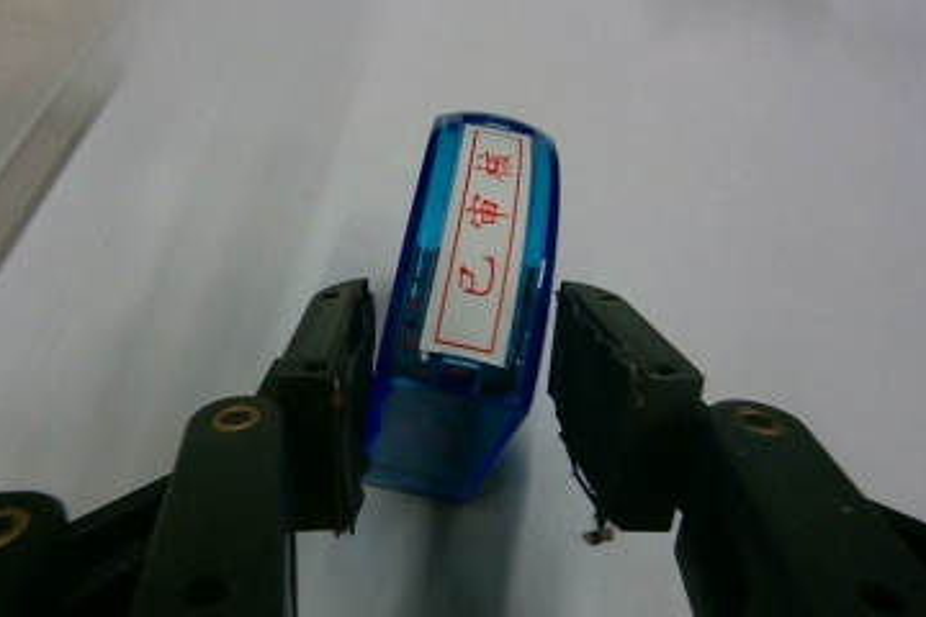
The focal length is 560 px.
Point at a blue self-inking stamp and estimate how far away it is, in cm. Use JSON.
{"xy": [461, 340], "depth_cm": 6.5}
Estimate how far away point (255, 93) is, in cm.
16.2
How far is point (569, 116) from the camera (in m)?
0.169
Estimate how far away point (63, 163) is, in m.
0.143
